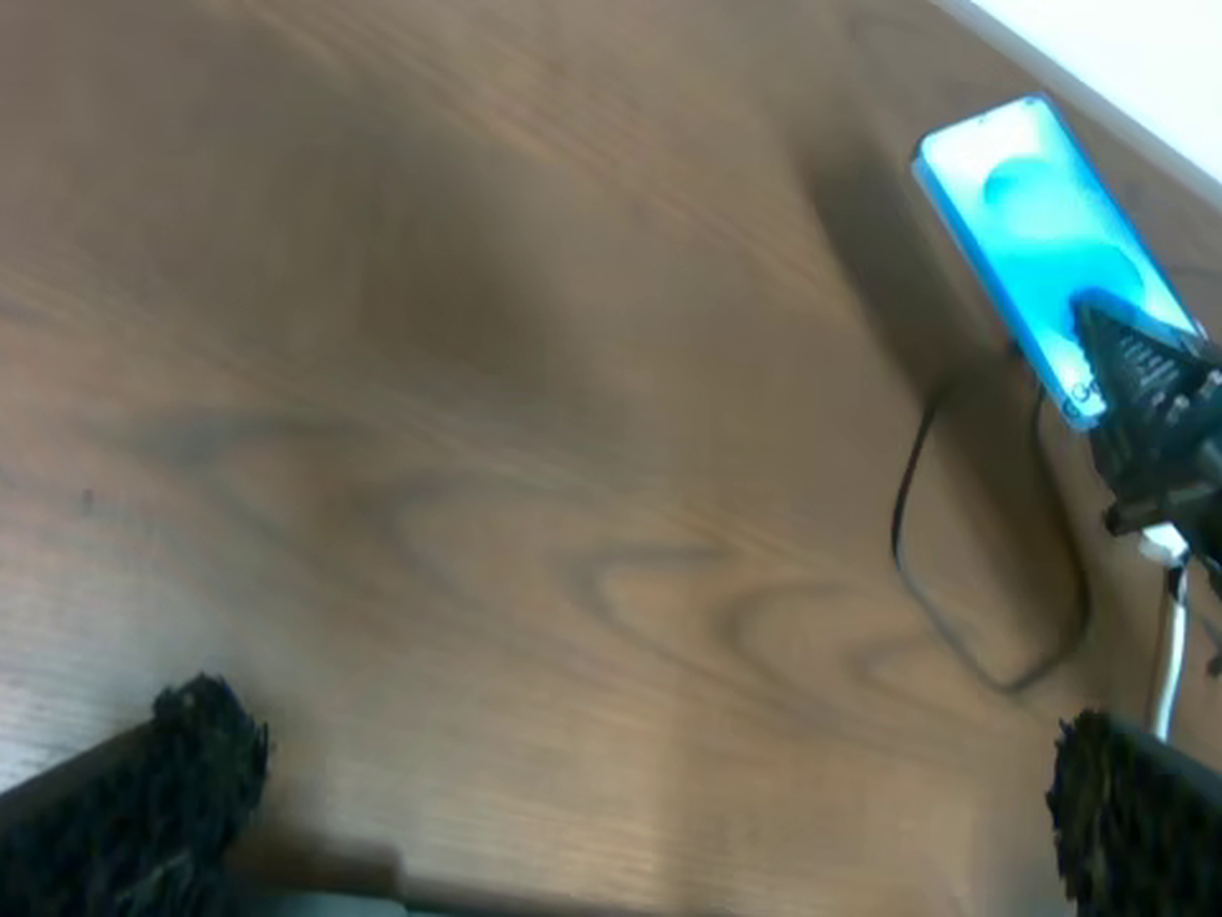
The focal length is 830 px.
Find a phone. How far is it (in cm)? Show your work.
Pixel: (1034, 217)
Edge pixels: (991, 293), (1117, 210)
Size in the image = sqrt((1117 - 991)^2 + (293 - 210)^2) = 151 px
Actual size: about 7.0 cm
Depth = focal length * actual size / size in the image = 830 * 7.0 / 151 = 38.5 cm
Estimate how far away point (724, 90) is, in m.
0.559
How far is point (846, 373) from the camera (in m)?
0.559
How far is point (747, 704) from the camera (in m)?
0.477
